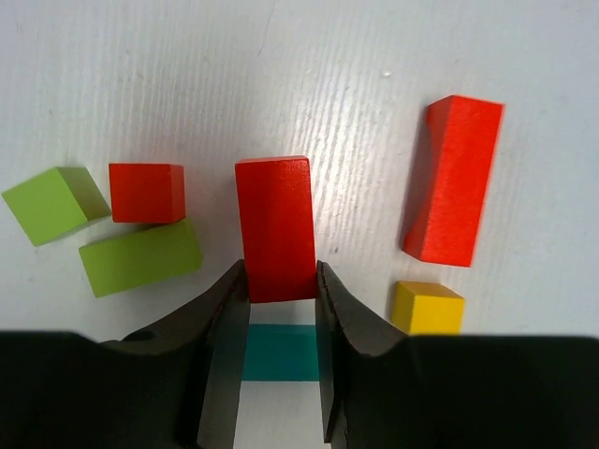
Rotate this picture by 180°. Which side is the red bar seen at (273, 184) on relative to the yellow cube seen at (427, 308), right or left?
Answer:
right
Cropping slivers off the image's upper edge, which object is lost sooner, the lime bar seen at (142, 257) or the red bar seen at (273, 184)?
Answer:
the red bar
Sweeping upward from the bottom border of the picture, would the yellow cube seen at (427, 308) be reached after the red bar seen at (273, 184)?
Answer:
no
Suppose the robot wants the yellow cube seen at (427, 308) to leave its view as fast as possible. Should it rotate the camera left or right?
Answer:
left
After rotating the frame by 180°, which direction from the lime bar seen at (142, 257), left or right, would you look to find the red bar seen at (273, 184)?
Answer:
left
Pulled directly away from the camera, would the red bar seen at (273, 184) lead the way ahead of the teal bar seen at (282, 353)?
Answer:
no
